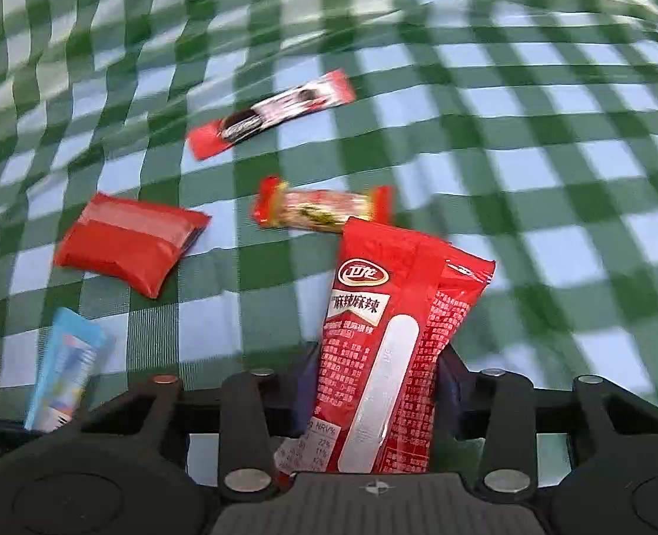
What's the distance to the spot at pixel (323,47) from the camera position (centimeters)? I'd say 29.5 cm.
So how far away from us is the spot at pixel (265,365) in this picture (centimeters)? I'd say 18.1 cm.
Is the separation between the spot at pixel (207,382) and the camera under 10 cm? No.
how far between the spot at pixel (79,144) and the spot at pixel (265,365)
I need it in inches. Roughly 9.1 in.
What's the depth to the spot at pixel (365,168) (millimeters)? I'd estimate 230 mm.
